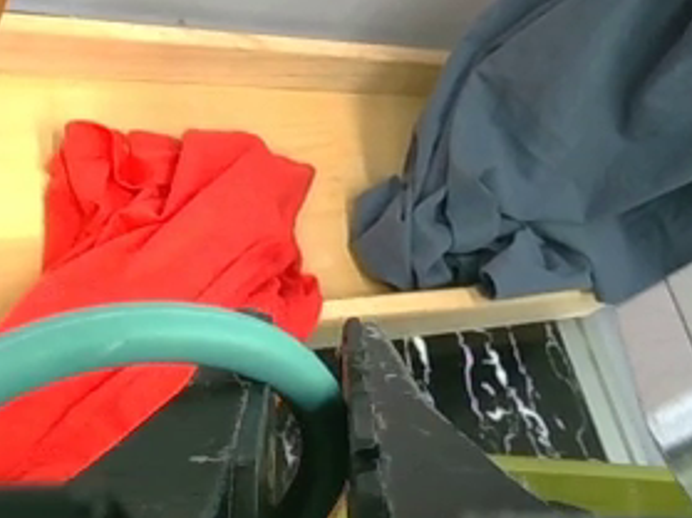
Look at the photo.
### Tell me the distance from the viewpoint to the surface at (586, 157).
72.9 centimetres.

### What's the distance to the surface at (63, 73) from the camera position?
67.4 centimetres.

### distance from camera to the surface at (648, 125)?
69.7 centimetres.

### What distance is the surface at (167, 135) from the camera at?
70.3 centimetres.

